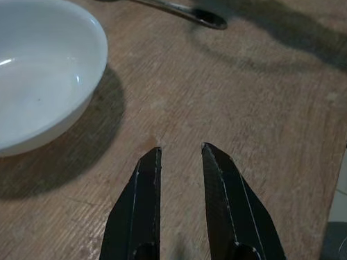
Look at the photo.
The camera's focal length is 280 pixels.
What depth would a depth sensor at the camera report for the bowl seen at (3,71)? Use a full sentence.
In camera coordinates, the bowl seen at (3,71) has a depth of 0.221 metres.

how much deeper in the frame is the spot at pixel (280,60) than the spot at pixel (178,145)
Use a full sentence.
Depth-wise, the spot at pixel (280,60) exceeds the spot at pixel (178,145) by 0.057 metres.

Can you tell me which is farther away, the spot at pixel (150,154) or the spot at pixel (67,81)? Use a full sentence.
For the spot at pixel (150,154) versus the spot at pixel (67,81), the deeper object is the spot at pixel (67,81).

i need the depth for the spot at pixel (280,181)
Use a full sentence.
Judging by eye, the spot at pixel (280,181) is 0.196 metres from the camera.

Estimate depth: the spot at pixel (19,197). Use a full sentence.
In this image, the depth of the spot at pixel (19,197) is roughly 0.177 metres.

